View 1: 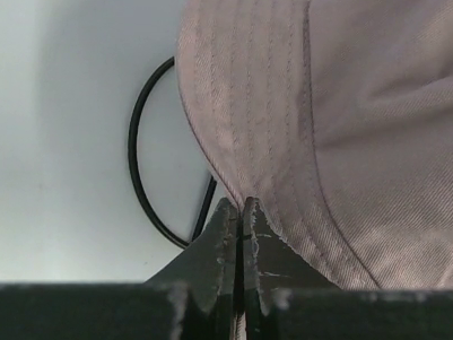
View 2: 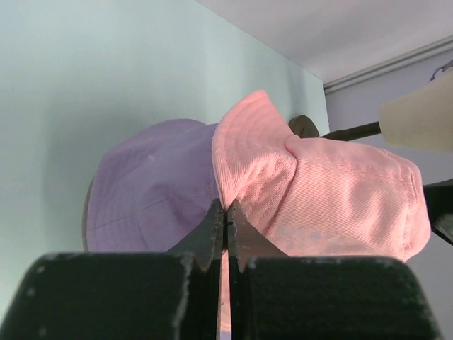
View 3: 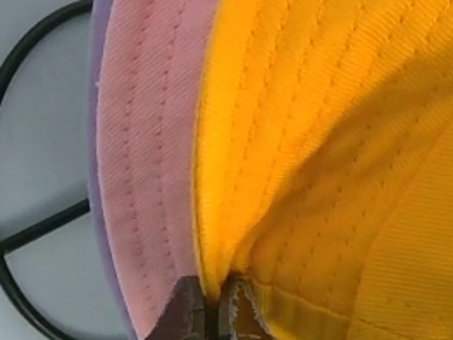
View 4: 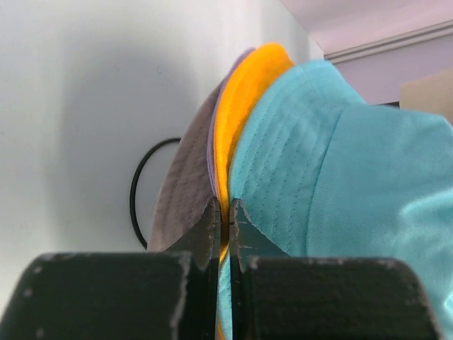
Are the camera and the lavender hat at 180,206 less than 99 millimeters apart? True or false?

False.

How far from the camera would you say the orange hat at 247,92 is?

172 millimeters.

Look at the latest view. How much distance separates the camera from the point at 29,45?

203 millimeters.

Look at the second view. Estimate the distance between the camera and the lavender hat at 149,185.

215 millimeters.

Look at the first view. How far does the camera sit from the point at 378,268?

148 millimeters.

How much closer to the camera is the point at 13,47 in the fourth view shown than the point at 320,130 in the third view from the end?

645 millimeters.

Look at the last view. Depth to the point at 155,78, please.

297 millimeters.

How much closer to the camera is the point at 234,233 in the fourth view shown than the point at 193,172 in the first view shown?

198 millimeters.

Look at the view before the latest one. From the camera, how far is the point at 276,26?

141 millimeters.

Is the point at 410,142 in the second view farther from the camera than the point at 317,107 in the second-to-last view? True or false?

True.

